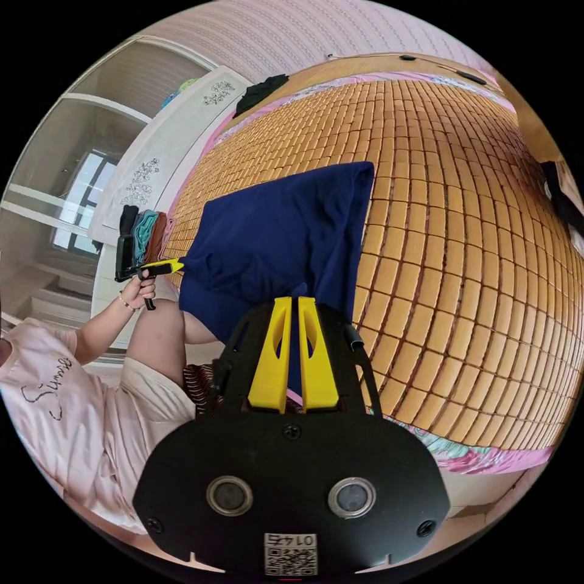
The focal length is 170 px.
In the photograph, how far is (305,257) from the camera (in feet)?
0.622

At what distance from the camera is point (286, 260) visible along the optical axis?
0.201m

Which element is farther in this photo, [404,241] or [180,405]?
[180,405]

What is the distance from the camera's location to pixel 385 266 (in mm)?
146

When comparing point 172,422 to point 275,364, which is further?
point 172,422

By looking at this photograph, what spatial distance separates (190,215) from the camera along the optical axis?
18.83 inches

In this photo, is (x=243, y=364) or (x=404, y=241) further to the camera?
(x=404, y=241)

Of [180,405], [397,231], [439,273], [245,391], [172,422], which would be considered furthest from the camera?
[180,405]

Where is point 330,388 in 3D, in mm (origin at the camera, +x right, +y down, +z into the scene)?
(15, 36, 62)

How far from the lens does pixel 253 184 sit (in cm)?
30.7

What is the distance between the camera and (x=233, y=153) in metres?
0.430

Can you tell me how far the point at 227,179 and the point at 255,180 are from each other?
154 millimetres

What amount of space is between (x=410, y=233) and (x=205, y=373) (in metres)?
0.449

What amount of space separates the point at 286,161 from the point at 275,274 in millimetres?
243

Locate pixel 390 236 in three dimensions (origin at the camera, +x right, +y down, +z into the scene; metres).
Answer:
(0.097, -0.061, 0.146)

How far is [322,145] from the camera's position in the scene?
0.227 m

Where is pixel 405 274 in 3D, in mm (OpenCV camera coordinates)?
(103, -22, 135)

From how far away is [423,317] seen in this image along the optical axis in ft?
0.396

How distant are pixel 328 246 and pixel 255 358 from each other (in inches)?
5.57

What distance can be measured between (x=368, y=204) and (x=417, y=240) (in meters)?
0.068

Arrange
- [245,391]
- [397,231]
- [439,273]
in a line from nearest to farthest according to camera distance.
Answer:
1. [245,391]
2. [439,273]
3. [397,231]

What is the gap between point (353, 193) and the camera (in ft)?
0.539
